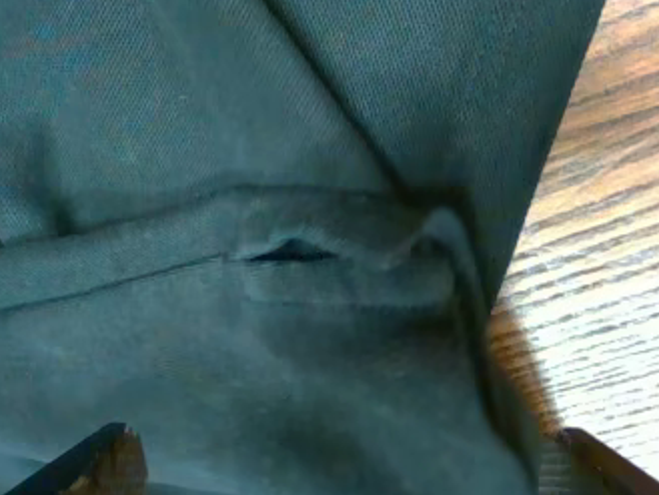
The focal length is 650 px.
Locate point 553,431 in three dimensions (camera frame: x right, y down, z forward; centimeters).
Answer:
(5.4, 4.4, 15.6)

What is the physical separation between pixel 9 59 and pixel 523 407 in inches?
5.87

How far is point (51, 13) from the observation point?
0.150 metres

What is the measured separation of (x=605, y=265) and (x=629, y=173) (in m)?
0.021

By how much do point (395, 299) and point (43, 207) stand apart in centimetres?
9.1

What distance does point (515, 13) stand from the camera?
4.98 inches

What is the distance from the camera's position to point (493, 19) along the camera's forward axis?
5.04 inches

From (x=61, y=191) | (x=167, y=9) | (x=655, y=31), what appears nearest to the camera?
(x=655, y=31)

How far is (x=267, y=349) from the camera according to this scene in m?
0.159

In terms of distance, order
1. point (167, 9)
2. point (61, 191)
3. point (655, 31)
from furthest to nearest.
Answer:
point (61, 191) > point (167, 9) > point (655, 31)

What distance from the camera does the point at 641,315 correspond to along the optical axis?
0.142 metres

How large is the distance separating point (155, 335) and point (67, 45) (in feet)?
0.241

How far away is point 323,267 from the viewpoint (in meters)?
0.150

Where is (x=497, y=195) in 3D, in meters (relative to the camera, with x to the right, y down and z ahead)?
(0.036, -0.011, 0.139)

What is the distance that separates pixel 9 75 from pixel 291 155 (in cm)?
7.3

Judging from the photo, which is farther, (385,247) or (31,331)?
(31,331)

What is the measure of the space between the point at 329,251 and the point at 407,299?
2.1 cm

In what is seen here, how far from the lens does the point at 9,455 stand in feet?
0.624

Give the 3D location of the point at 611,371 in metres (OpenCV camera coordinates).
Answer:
(0.065, 0.028, 0.148)

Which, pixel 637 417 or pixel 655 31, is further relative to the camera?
pixel 637 417

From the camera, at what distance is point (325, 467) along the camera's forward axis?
0.165 m

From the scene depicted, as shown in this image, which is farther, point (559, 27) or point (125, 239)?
point (125, 239)

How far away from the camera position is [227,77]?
14.5 centimetres
